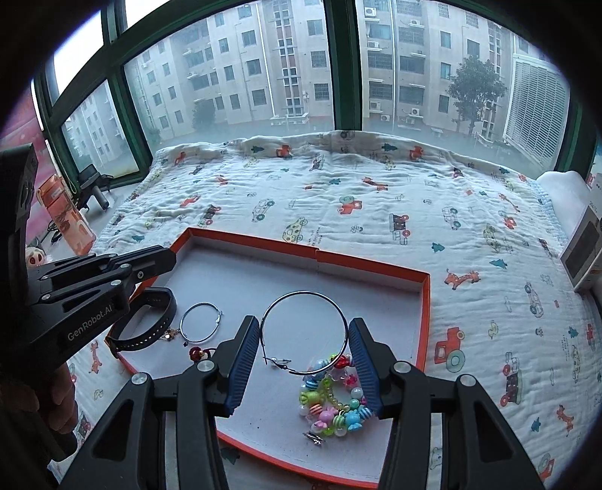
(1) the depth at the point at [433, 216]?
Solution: about 29.8 cm
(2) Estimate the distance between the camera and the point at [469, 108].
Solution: about 31.5 cm
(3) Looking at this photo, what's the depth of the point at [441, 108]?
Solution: about 34.2 cm
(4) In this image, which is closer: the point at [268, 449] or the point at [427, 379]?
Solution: the point at [427, 379]
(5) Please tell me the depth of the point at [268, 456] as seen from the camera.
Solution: about 12.0 cm
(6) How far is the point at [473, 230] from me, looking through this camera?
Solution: about 27.1 cm
